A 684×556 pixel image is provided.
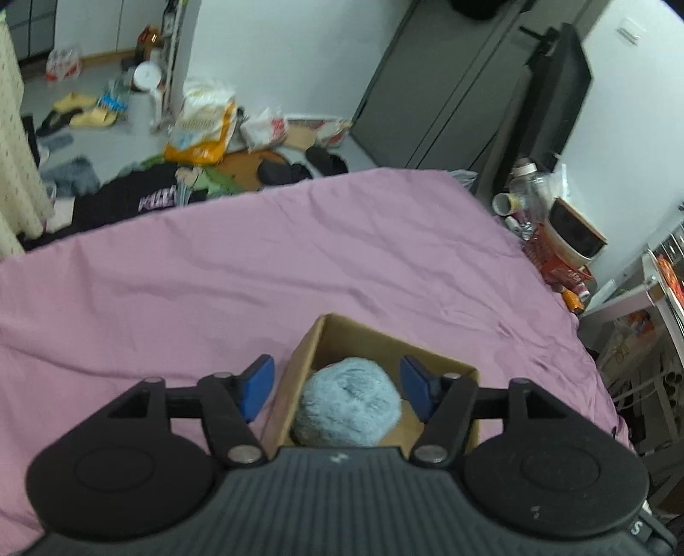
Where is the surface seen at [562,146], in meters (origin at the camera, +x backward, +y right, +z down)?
(-0.779, 0.740, -0.455)

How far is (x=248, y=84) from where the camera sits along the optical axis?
1.062 metres

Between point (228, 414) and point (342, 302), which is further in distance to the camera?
point (342, 302)

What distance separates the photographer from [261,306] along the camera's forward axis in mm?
338

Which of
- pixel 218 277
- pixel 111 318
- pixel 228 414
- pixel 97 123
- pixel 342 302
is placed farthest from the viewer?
pixel 97 123

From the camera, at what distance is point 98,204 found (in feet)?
2.346

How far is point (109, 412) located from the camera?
6.5 cm

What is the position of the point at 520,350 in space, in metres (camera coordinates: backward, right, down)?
(-0.434, 0.287, 0.103)

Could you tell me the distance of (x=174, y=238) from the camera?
34.3 cm

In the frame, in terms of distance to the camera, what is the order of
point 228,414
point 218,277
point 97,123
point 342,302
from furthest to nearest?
point 97,123, point 342,302, point 218,277, point 228,414

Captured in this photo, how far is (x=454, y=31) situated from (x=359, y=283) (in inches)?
49.37

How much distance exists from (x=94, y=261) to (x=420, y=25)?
59.41 inches

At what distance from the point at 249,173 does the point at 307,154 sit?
12.28 inches

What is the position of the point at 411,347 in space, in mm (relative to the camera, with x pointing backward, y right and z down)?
(-261, 62, 52)

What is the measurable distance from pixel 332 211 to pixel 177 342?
11.09 inches

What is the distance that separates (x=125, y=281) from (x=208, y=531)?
13.08 inches

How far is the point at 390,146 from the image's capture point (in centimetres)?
142.4

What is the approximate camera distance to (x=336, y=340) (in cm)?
27.2

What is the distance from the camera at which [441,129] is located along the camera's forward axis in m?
1.179

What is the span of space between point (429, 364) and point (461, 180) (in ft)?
2.726

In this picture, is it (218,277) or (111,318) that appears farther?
(218,277)

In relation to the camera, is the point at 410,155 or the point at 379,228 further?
the point at 410,155

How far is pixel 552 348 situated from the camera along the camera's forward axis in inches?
18.33
